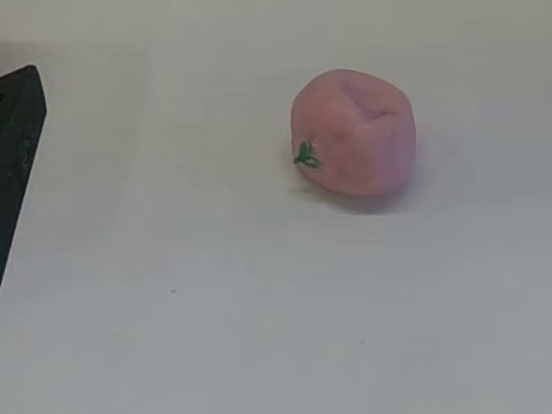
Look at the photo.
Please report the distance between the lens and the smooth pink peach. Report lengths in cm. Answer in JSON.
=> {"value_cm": 35.3}
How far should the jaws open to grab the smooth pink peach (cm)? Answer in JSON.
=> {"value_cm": 6.1}
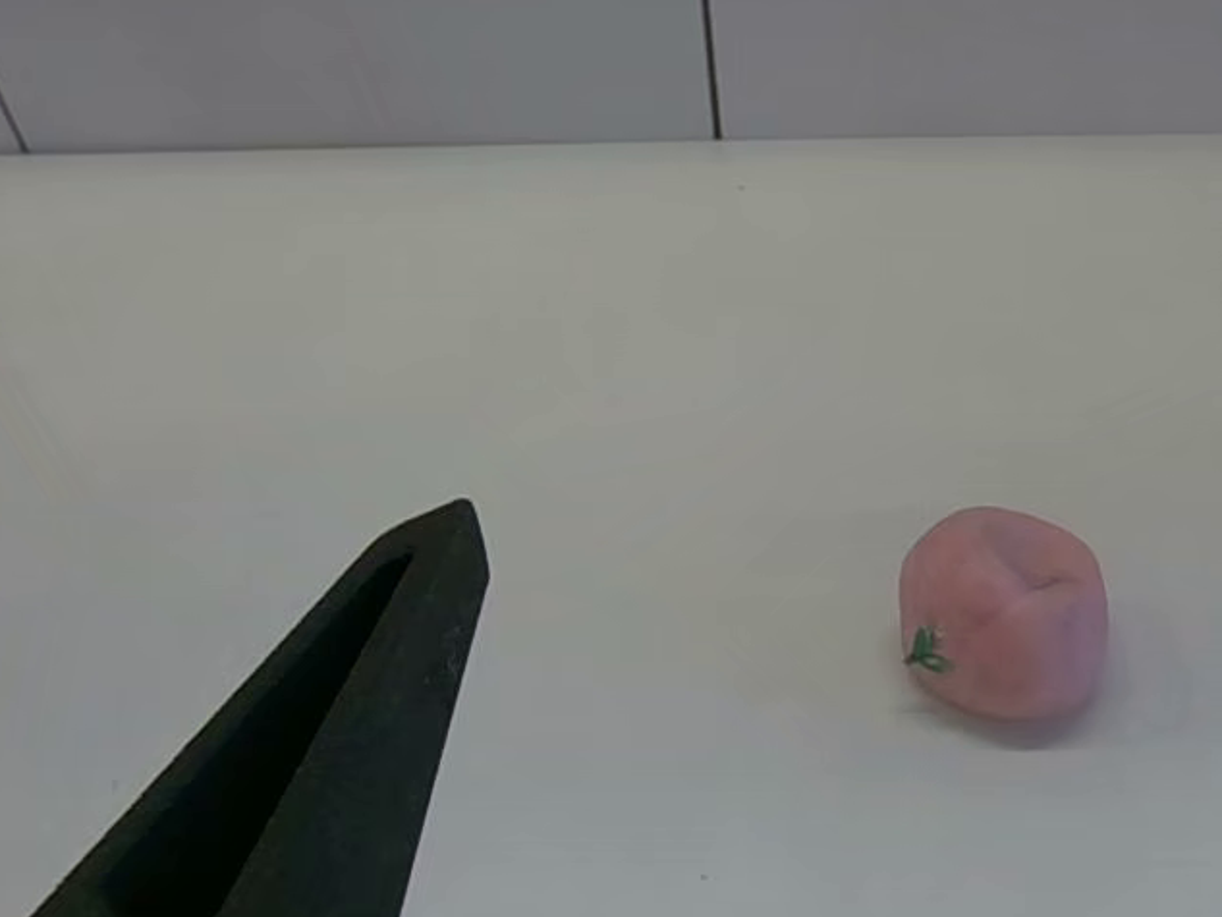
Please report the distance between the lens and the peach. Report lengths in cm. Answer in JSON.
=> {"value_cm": 35.2}
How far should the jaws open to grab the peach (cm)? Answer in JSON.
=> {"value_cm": 6.0}
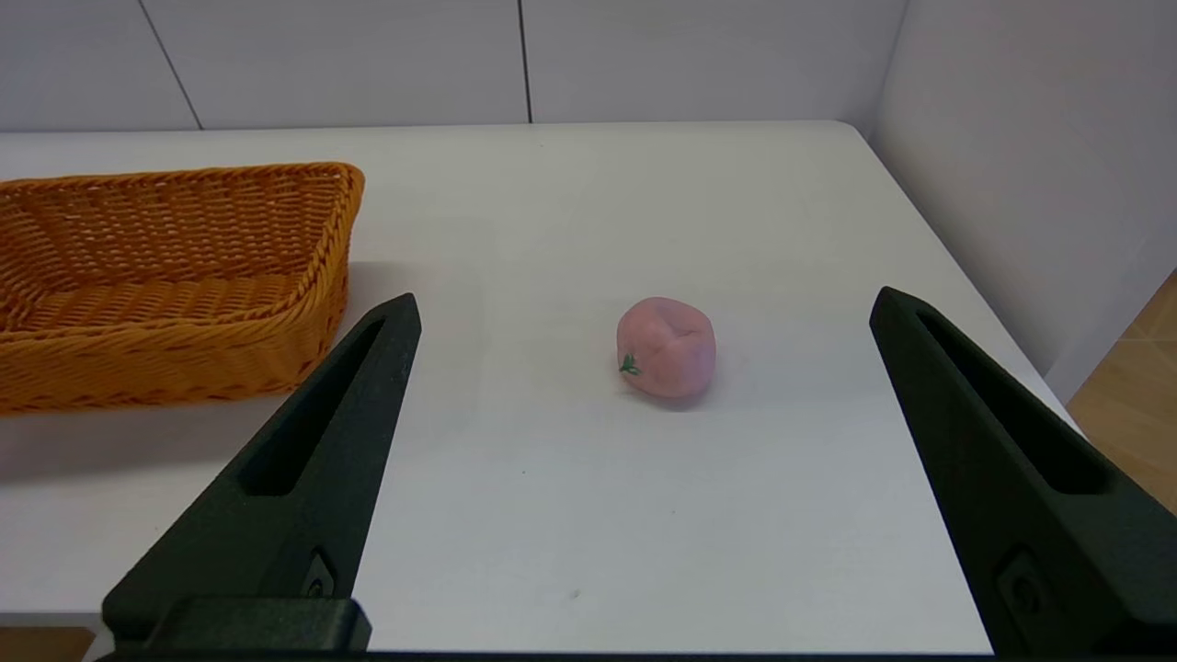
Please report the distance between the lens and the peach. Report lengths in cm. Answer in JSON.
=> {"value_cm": 35.3}
